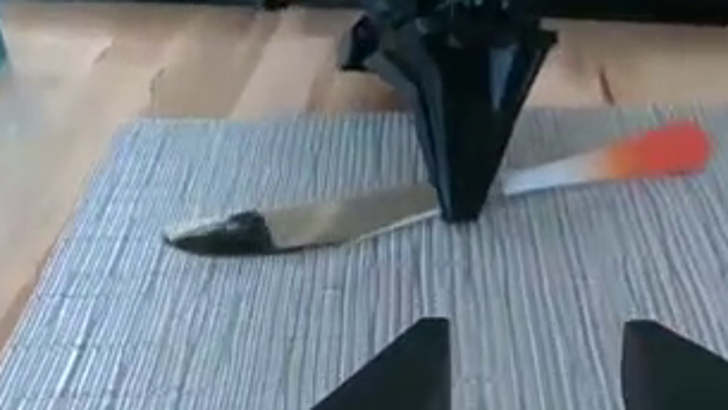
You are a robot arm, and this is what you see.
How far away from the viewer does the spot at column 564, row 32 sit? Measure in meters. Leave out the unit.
0.435
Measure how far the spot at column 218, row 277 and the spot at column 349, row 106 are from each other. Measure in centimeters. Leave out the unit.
12.7
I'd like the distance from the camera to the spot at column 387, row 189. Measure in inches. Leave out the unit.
12.9
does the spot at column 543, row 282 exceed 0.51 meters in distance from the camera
no
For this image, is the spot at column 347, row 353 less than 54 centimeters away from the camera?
yes
